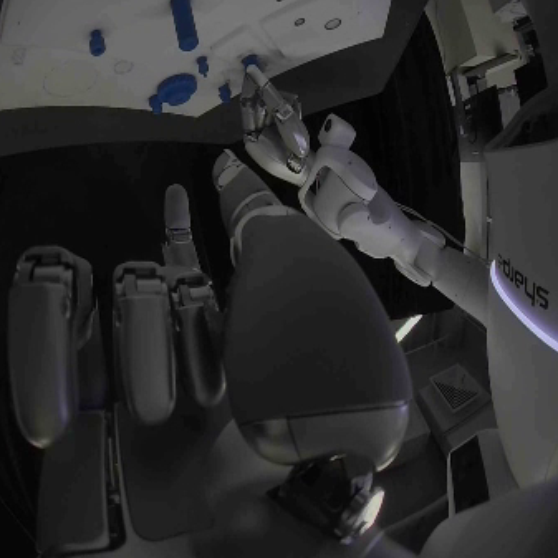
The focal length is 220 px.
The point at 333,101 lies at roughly 612mm from the camera.
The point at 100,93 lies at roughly 171mm from the camera.
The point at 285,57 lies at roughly 267mm from the camera.
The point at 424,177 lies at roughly 1121mm from the camera.
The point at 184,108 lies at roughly 342mm from the camera.
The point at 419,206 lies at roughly 1156mm from the camera.
